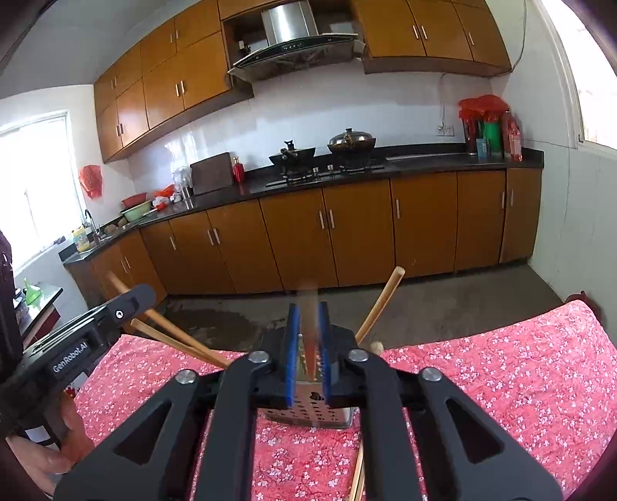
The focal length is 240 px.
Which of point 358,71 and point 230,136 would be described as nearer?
point 358,71

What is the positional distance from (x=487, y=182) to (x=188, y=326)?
2261mm

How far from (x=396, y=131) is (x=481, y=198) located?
2.726ft

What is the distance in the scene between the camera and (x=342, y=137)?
4.423 feet

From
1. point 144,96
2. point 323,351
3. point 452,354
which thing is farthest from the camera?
point 144,96

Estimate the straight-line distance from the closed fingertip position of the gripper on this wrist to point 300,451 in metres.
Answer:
0.261

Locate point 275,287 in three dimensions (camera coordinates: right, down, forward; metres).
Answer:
(-0.232, 0.259, 1.659)

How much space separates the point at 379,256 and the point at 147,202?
86.90 inches

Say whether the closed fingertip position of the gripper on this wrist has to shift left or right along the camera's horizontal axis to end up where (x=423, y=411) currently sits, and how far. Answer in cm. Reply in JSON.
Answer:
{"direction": "right", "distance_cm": 3.3}

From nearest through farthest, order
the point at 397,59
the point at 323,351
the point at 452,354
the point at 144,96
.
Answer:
1. the point at 323,351
2. the point at 452,354
3. the point at 397,59
4. the point at 144,96

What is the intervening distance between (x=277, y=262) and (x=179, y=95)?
1.480 meters

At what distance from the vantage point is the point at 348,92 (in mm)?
1504

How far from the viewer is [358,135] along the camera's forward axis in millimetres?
1328

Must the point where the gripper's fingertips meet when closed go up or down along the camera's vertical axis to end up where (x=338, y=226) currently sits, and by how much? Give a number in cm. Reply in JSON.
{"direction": "up", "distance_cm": 17.8}

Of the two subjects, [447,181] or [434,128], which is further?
[434,128]

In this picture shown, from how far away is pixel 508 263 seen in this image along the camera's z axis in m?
1.372

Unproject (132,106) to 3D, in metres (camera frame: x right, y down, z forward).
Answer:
(-1.537, -1.258, 1.355)

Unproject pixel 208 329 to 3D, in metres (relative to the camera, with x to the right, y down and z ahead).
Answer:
(-0.706, 0.556, 1.514)

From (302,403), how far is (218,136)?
6.887ft

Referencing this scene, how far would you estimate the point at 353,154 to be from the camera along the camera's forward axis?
55.77 inches

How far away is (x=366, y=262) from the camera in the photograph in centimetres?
146.8

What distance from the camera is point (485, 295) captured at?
1.196m

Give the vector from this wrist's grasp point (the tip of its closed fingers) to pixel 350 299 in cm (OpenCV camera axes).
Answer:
(27.9, 28.3, 139.7)

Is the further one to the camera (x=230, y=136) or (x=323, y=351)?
(x=230, y=136)

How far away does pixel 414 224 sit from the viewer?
130.5 centimetres

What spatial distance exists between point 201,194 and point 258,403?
7.045 feet

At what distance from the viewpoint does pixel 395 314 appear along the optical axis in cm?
129.8
